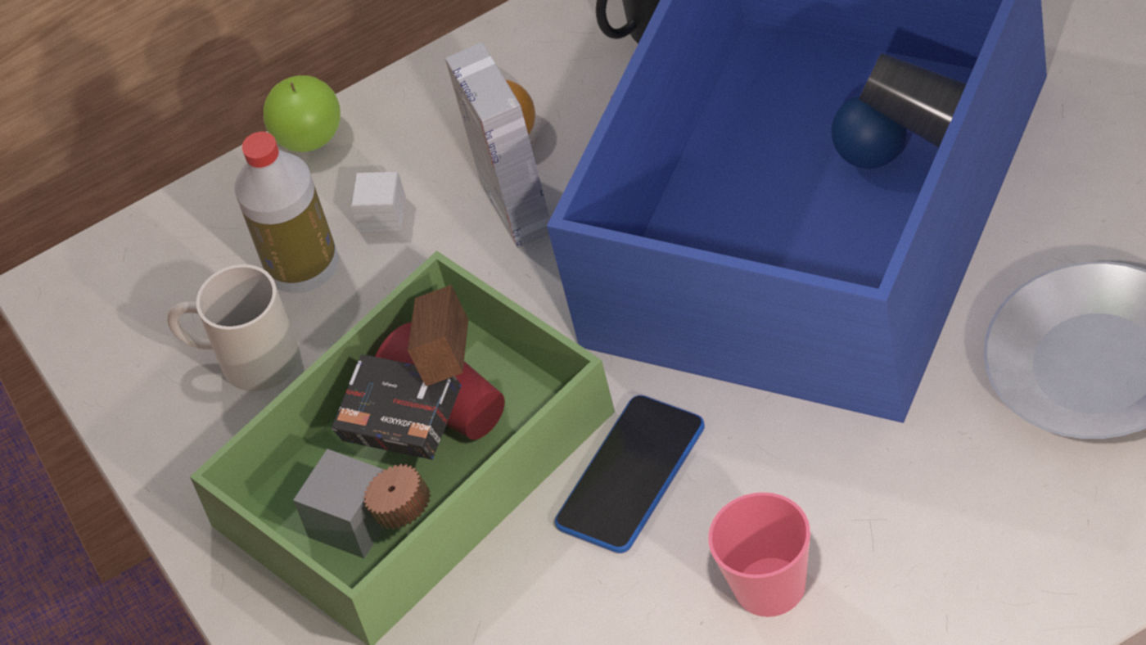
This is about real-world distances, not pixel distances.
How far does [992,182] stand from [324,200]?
615mm

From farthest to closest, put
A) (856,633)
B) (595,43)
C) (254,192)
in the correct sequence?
(595,43) → (254,192) → (856,633)

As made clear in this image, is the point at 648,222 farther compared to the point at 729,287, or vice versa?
the point at 648,222

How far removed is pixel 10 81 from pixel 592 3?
1.881 feet

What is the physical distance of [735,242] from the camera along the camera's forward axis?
2.964 meters

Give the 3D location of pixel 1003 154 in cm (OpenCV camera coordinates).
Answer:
(37.8, -14.8, 293.8)

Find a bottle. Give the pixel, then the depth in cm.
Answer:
[285,216], 293.0 cm

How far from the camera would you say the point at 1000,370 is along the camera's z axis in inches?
110.77

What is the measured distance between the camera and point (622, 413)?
286.3cm

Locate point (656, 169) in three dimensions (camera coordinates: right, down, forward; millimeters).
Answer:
(74, -136, 2980)

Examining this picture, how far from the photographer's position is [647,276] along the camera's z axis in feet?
9.162

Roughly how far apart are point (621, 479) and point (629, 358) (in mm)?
133

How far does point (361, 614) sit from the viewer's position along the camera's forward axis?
2.732 metres

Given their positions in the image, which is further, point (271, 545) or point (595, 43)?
point (595, 43)

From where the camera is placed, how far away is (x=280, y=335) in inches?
114.92

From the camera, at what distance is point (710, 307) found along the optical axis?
2.793 metres

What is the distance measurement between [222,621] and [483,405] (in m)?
0.285

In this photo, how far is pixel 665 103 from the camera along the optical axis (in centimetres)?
296.5
